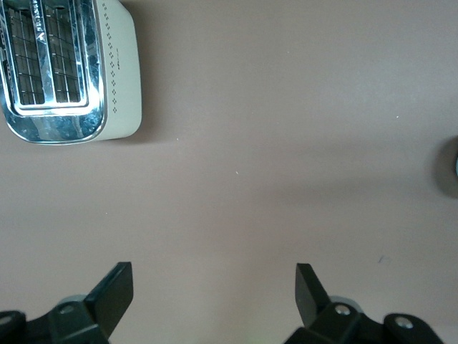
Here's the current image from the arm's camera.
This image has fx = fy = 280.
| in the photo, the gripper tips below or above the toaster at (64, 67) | Below |
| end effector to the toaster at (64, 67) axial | 26 cm |
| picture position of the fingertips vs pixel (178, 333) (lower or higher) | Higher |
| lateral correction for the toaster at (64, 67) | Left |
